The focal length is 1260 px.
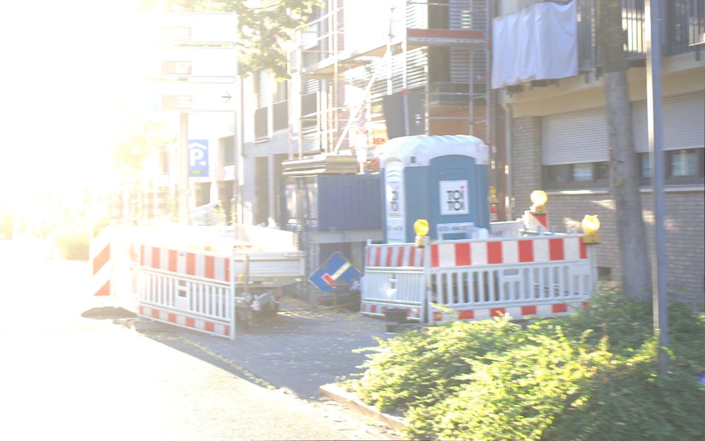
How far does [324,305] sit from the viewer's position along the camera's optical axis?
18337mm

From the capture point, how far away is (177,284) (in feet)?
48.6

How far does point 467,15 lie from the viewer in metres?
23.2

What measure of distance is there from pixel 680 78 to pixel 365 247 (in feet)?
16.6

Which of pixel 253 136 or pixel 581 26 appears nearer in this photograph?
pixel 581 26

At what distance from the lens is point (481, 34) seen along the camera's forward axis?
22.4 meters

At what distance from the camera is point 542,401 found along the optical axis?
677 centimetres

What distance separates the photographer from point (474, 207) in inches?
634

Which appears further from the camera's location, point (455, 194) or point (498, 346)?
point (455, 194)

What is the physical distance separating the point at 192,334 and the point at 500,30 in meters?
10.4

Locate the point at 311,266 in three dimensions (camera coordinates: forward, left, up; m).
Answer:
(15.49, 0.48, -0.62)

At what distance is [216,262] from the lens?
46.1 feet

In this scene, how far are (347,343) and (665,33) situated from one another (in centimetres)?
836

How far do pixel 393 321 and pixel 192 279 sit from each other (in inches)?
115

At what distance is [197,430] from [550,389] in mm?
2948

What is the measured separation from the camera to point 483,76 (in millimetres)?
23176

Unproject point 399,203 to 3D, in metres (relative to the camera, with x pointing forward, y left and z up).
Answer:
(16.62, -0.65, 0.17)

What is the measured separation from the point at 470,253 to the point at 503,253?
42cm

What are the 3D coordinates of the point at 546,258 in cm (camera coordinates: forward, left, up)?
(1457, -228, -49)

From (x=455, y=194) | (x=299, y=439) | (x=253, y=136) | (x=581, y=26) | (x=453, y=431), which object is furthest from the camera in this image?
(x=253, y=136)

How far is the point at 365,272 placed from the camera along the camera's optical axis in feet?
59.1

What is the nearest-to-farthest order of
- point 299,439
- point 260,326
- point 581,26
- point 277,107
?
point 299,439 < point 260,326 < point 581,26 < point 277,107

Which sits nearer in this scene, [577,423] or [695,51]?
[577,423]
